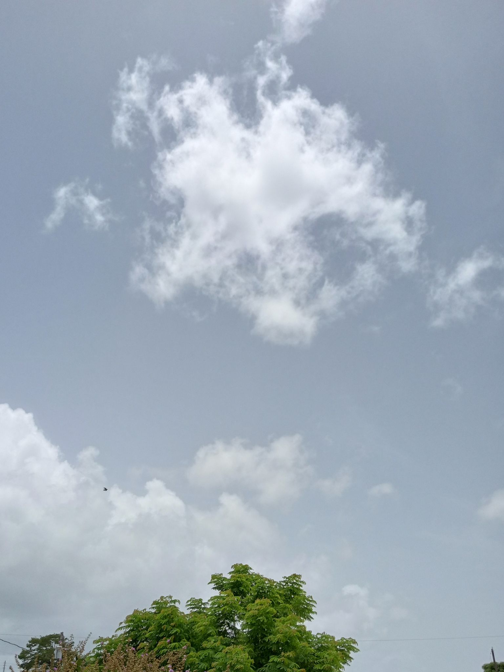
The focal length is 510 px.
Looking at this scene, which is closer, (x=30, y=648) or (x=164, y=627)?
(x=164, y=627)

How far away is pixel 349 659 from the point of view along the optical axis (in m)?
22.8

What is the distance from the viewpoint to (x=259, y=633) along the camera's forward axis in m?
21.4

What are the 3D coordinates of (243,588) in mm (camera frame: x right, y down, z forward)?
(-409, 12361, 25062)

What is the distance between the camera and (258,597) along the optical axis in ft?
78.8

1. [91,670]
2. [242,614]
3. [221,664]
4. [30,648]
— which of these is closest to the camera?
[91,670]

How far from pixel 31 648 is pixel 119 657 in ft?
233

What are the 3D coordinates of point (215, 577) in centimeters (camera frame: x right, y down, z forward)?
(-183, 1220, 2588)

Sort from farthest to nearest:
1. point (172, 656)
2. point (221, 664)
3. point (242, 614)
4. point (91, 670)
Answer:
point (242, 614), point (221, 664), point (172, 656), point (91, 670)

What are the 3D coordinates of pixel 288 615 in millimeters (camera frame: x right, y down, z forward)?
(1539, 11869, 21750)

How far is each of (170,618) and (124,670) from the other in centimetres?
1436

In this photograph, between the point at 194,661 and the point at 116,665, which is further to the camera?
the point at 194,661

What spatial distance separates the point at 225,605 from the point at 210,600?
4.44 ft

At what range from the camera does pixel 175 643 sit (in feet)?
71.2

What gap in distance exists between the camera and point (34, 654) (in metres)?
62.3

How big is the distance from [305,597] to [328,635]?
199cm

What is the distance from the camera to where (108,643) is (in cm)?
2272

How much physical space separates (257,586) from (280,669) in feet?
14.4

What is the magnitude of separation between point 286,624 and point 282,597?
11.7 feet

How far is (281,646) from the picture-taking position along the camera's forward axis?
2091cm

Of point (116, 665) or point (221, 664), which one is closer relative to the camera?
point (116, 665)

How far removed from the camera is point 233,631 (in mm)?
23016

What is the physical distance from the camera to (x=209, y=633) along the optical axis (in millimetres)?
22438
